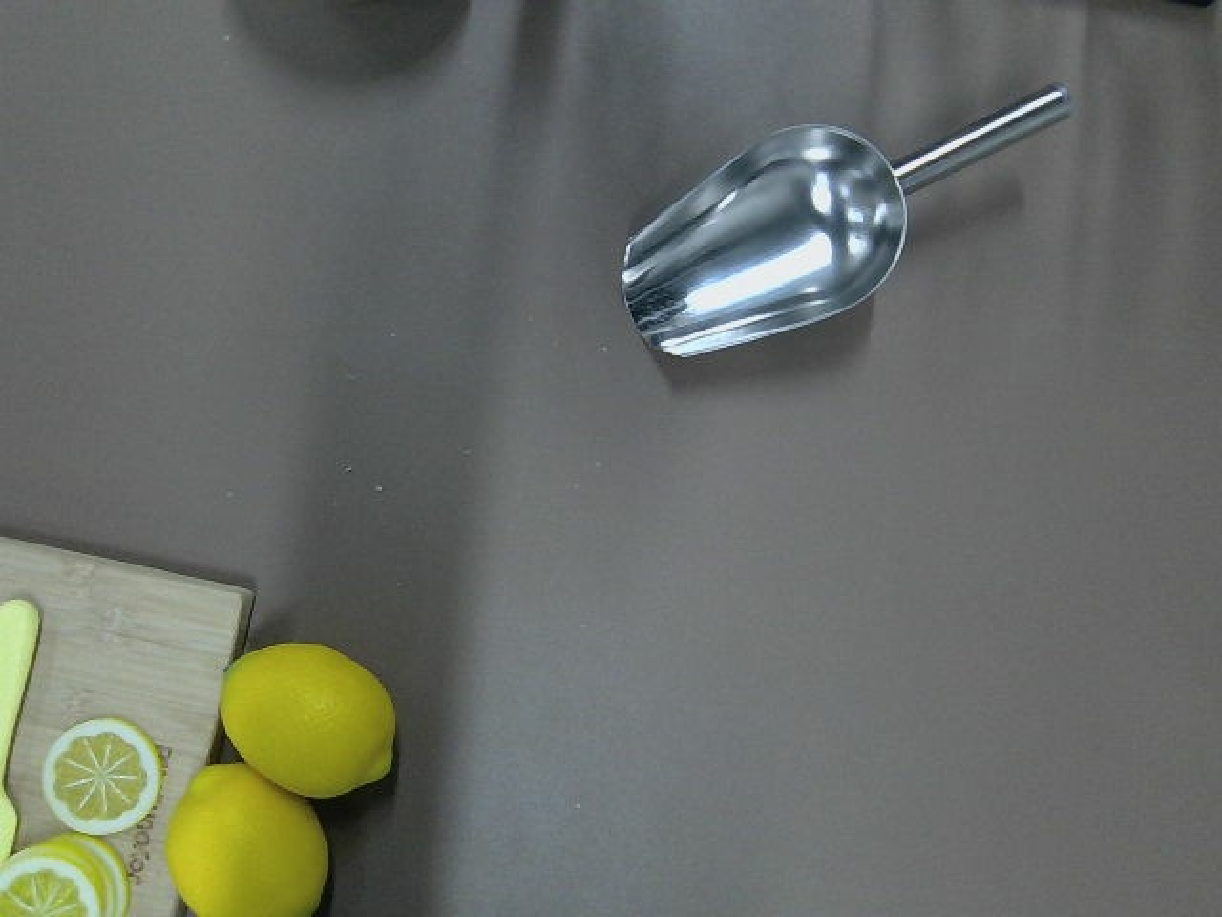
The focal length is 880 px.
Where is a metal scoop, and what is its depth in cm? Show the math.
Position in the image: (787, 237)
Endpoints: (800, 126), (889, 271)
Span in pixels = sqrt((889 - 800)^2 + (271 - 126)^2) = 170 px
Real span: about 8.7 cm
Depth = focal length * real span / span in pixels = 880 * 8.7 / 170 = 45.0 cm
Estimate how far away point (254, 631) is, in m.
0.472
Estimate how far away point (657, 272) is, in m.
0.472
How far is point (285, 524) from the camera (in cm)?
47.6
